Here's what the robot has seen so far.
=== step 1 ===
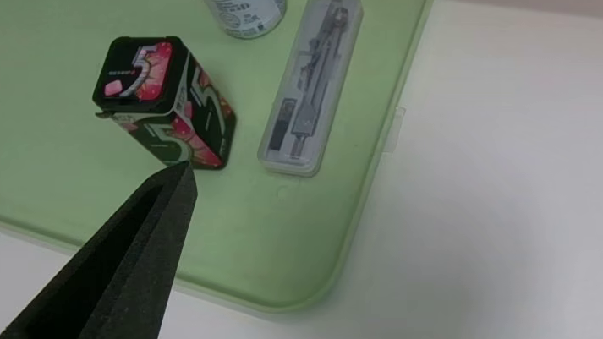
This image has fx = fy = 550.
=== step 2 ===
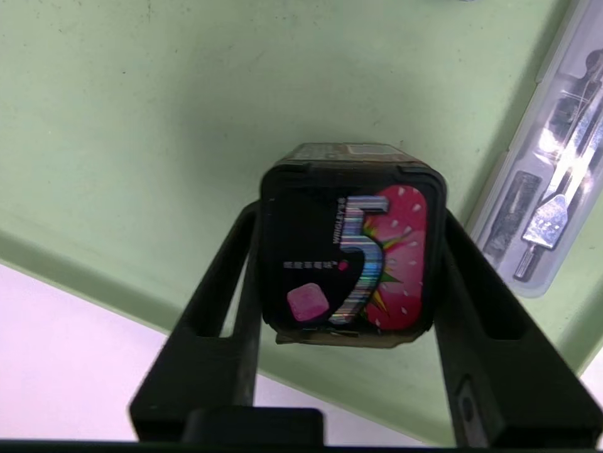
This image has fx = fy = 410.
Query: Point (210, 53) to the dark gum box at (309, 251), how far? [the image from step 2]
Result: 0.102 m.
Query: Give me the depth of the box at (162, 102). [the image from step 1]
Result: 0.276 m.
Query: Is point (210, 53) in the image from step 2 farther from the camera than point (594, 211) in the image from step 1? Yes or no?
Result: No.
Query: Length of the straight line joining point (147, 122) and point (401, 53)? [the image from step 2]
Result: 0.105 m.
